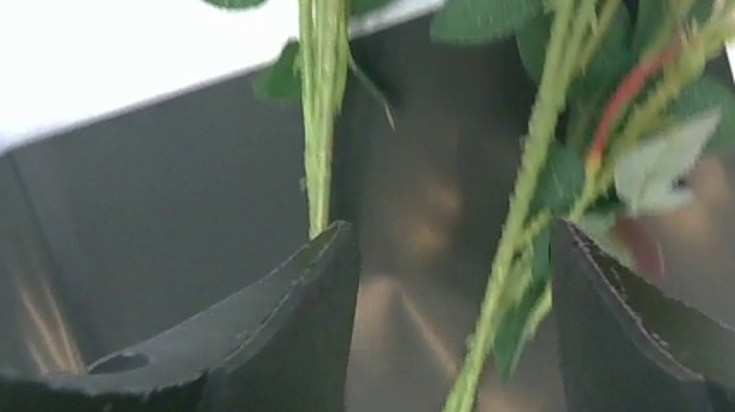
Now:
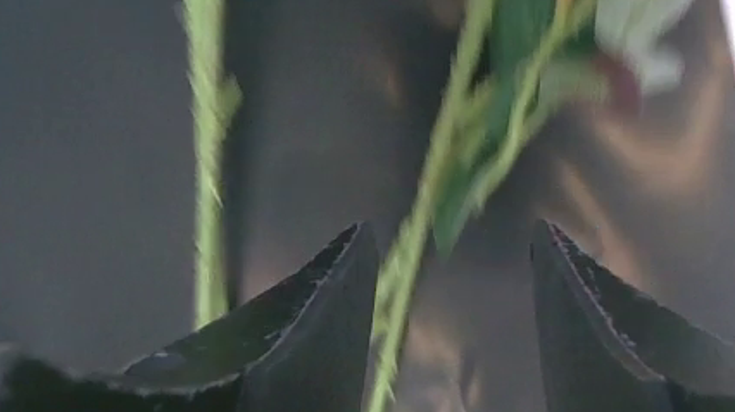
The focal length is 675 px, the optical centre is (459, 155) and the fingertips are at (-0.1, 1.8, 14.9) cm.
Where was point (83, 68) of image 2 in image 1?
[221, 221]
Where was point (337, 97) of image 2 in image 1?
[419, 241]
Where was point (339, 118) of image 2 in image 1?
[420, 258]
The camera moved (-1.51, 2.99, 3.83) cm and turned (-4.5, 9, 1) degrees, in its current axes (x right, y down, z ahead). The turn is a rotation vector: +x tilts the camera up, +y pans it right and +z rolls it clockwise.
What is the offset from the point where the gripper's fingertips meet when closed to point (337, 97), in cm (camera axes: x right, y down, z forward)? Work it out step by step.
In image 1: (419, 241)
Lens distortion: small
With the camera's turn undone = (419, 241) rotated by (4.5, -9, -1) degrees = (312, 190)
Disparity in y = 190 − 97 = 93 px
Pixels from centre = 190 − 155 = 35 px
Depth = (focal length × move down − pixels from centre × move ahead) / disparity = (675 × 2.99 − 35 × 3.83) / 93 = (2018.25 − 134.05) / 93 = 1884.2 / 93 = 20.3 cm
Right of the camera = (x − centre x) × depth / focal length = (337 − 459) × 20.3 / 675 = -3.7 cm
Down from the camera = (y − centre y) × depth / focal length = (97 − 155) × 20.3 / 675 = -1.7 cm
Offset = (right, down, depth) − fingertips = (-3.7, -1.7, 20.3) − (-0.1, 1.8, 14.9) = (-3.6, -3.5, 5.4) cm
Is that point where the fingertips would close? no
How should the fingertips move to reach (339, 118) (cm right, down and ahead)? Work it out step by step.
In image 1: (420, 258)
Lens distortion: small
With the camera's turn undone = (420, 258) rotated by (4.5, -9, -1) degrees = (314, 207)
Disparity in y = 207 − 118 = 89 px
Pixels from centre = 207 − 155 = 52 px
Depth = (focal length × move down − pixels from centre × move ahead) / disparity = (675 × 2.99 − 52 × 3.83) / 89 = (2018.25 − 199.16) / 89 = 1819.09 / 89 = 20.4 cm
Right of the camera = (x − centre x) × depth / focal length = (339 − 459) × 20.4 / 675 = -3.6 cm
Down from the camera = (y − centre y) × depth / focal length = (118 − 155) × 20.4 / 675 = -1.1 cm
Offset = (right, down, depth) − fingertips = (-3.6, -1.1, 20.4) − (-0.1, 1.8, 14.9) = (-3.5, -2.9, 5.5) cm
Is that point where the fingertips would close? no
